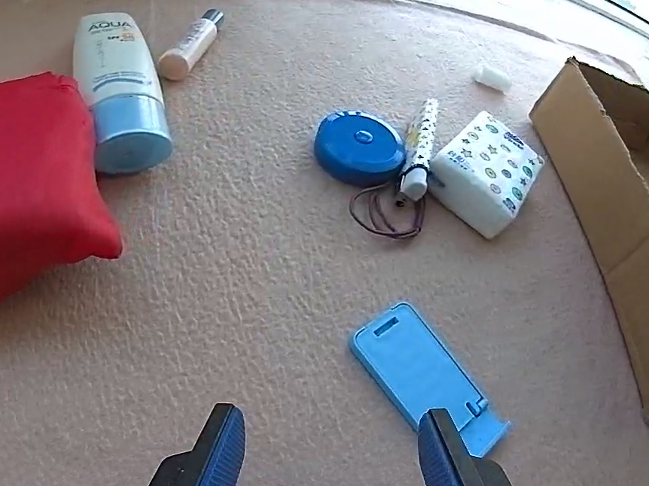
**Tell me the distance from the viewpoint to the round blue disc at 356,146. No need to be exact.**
roughly 10 inches

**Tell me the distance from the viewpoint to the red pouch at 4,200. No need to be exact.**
roughly 5 inches

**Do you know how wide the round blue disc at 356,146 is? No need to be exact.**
roughly 2 inches

